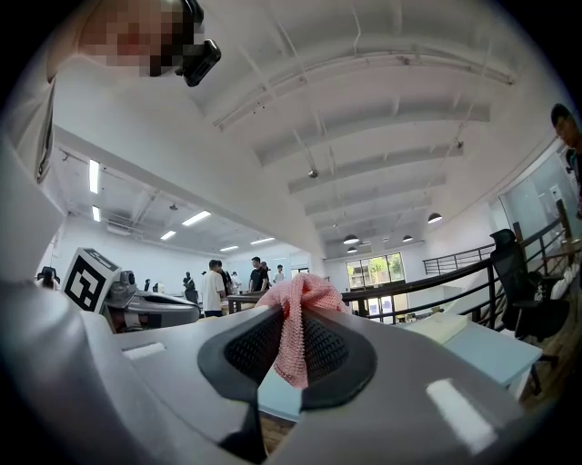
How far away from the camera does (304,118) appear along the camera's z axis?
6.786ft

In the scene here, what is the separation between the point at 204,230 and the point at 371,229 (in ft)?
29.302

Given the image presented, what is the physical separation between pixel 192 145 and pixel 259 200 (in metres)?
1.563

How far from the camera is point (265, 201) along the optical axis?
296.0 cm

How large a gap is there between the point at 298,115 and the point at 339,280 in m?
7.468

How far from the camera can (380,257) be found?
21.522 ft

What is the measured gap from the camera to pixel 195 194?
56.80 inches

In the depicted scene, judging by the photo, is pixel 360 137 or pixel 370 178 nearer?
pixel 360 137

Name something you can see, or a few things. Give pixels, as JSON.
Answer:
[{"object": "cloth", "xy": [296, 331]}]

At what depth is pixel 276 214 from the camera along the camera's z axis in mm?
3345

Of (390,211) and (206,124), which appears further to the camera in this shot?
(390,211)

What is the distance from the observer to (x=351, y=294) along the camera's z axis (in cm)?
114.2

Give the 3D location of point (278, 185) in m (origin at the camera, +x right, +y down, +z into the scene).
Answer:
(-0.289, -1.417, 3.654)

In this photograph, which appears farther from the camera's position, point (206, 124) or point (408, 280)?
point (408, 280)

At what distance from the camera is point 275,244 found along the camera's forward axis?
680.9 cm

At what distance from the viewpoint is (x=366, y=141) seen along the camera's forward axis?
260.6 cm

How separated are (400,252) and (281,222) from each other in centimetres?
672.7

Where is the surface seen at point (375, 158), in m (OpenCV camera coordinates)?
(2.412, -2.214, 3.201)
